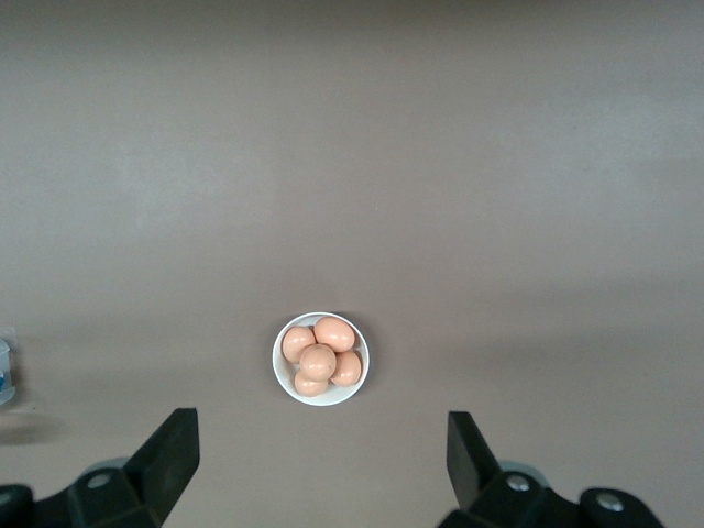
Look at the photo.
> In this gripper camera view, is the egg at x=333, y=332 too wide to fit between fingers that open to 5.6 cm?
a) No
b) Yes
a)
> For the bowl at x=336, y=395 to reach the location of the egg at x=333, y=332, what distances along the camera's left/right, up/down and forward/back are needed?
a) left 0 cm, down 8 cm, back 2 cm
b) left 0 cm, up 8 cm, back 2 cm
b)
